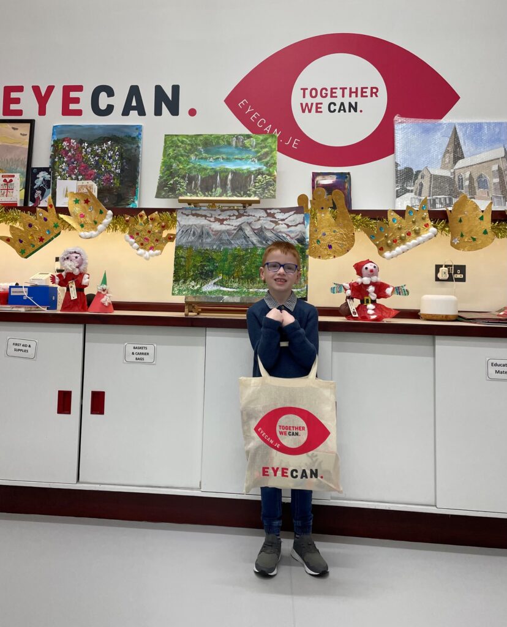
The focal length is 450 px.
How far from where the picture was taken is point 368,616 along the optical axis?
1.38 m

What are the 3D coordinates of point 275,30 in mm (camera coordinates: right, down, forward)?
(125, -1588, 2525)

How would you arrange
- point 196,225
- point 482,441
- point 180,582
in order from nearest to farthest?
point 180,582, point 482,441, point 196,225

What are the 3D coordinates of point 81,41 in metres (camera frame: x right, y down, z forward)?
(-1.00, -1.58, 2.61)

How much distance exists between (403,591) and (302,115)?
2.28 metres

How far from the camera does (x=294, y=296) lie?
174 cm

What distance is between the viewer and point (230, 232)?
2090mm

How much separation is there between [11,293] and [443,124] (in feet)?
7.93

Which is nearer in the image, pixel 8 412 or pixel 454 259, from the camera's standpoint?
pixel 8 412

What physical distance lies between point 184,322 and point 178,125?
1.29m

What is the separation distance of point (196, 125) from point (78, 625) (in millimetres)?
2345

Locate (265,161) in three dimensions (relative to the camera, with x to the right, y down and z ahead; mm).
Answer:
(64, -816, 2424)

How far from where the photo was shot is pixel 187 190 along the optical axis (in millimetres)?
2404

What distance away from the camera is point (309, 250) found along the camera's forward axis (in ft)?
6.98

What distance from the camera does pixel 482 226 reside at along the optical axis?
205cm

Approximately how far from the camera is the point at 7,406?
6.51ft

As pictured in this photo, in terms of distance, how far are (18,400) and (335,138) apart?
6.83 feet

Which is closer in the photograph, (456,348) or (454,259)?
(456,348)

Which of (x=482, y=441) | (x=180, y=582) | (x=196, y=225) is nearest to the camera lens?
(x=180, y=582)

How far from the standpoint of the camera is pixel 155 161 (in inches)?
102

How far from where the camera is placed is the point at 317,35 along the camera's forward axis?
251cm

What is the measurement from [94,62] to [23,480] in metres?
2.27

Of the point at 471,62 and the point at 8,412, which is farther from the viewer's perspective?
the point at 471,62
